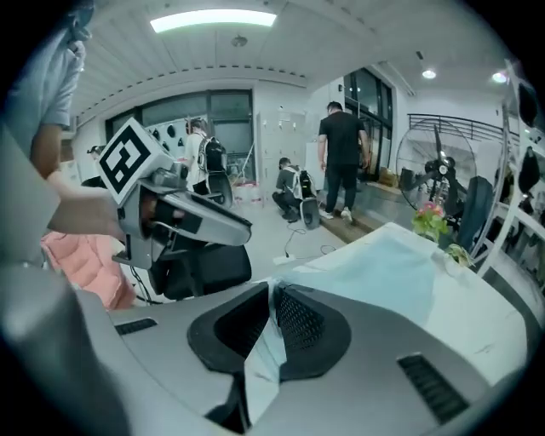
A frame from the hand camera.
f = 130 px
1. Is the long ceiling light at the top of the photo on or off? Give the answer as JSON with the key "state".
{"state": "on"}
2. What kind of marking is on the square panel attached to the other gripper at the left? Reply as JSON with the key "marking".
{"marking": "black and white blocky marker pattern"}
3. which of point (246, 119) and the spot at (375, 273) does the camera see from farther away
Point (246, 119).
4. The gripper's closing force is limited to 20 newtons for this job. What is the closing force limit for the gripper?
20 newtons
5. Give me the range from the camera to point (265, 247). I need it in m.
1.46 m.
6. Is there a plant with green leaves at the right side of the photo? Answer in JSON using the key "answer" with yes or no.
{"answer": "yes"}
